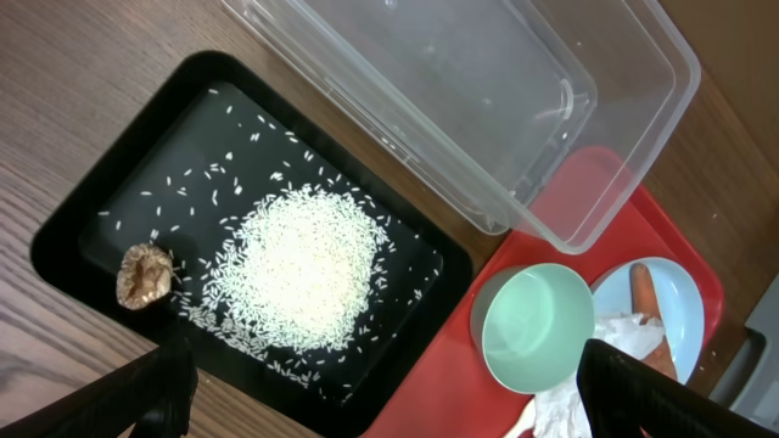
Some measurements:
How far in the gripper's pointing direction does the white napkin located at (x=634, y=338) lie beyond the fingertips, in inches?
8.5 in.
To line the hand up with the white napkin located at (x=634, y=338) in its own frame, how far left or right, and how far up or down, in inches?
Right: 9.2 in, then down: 7.6 in.
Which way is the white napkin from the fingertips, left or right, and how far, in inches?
Right: 9.2 in.
